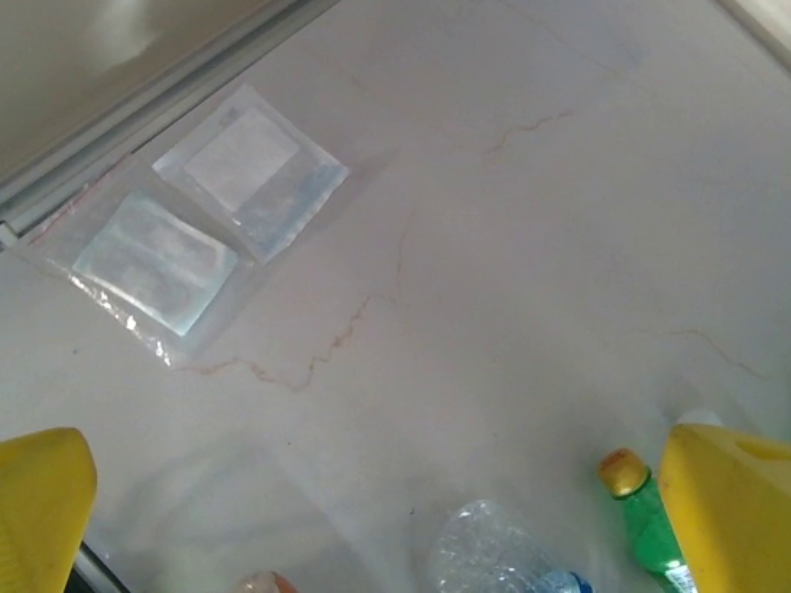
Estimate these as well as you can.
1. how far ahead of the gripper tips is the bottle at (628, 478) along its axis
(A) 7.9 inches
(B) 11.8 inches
(A)
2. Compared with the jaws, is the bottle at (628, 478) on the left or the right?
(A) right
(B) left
(A)
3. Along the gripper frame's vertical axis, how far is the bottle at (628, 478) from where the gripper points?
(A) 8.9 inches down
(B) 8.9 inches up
(A)
